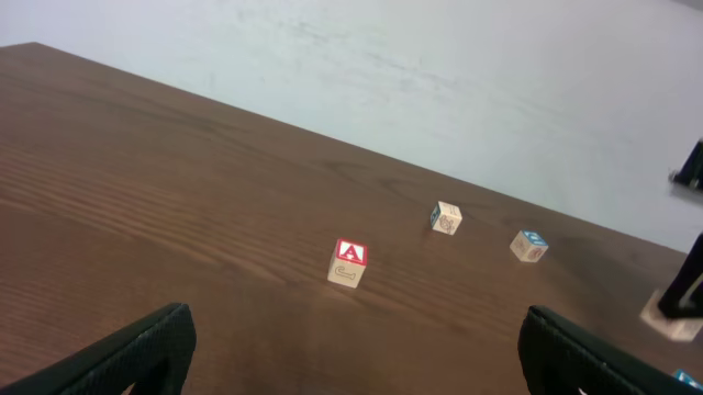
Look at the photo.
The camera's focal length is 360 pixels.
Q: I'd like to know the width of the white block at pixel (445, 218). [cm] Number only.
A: 3.8
